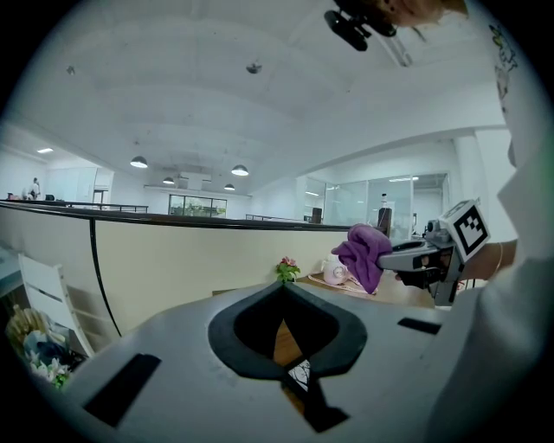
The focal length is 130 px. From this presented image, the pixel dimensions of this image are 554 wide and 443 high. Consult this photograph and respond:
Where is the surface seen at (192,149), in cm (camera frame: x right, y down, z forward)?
(-300.8, -243.6, 370.6)

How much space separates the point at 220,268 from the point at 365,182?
425.1cm

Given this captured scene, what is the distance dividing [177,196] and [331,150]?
19.850 ft

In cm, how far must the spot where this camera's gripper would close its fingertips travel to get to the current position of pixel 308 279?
61.2

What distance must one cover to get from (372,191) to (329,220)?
1657mm

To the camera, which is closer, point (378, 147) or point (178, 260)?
point (178, 260)

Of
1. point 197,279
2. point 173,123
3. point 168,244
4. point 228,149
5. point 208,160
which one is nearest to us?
point 168,244

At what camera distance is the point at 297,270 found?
0.509 meters

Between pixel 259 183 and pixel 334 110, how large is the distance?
12.071 feet

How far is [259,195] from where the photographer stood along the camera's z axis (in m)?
5.358

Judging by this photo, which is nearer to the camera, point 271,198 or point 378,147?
point 378,147

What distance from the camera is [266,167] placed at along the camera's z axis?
15.403 feet

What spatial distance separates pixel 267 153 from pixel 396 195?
421.8 centimetres

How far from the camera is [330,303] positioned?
6.7cm

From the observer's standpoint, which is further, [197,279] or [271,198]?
[271,198]

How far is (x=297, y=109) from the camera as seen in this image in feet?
8.528

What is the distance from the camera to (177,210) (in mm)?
4810

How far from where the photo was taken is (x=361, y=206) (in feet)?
11.449

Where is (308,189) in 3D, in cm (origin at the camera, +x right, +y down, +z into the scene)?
(93.8, -94.6, 406.4)

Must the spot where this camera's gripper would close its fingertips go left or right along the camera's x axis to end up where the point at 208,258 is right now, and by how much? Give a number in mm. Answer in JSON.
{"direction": "left", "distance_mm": 277}

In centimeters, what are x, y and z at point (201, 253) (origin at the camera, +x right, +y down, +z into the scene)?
(-29.0, 12.6, 43.3)

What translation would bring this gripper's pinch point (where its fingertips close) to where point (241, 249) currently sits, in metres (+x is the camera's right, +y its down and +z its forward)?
(-0.159, 0.070, 0.398)

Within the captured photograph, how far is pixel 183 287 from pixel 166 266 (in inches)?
4.09

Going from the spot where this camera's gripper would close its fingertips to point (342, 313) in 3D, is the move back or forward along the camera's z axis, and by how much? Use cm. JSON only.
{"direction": "back", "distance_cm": 5.4}

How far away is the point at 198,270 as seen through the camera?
16.82 inches

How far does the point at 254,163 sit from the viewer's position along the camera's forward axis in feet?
16.219

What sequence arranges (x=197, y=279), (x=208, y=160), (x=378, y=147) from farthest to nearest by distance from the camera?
1. (x=208, y=160)
2. (x=378, y=147)
3. (x=197, y=279)
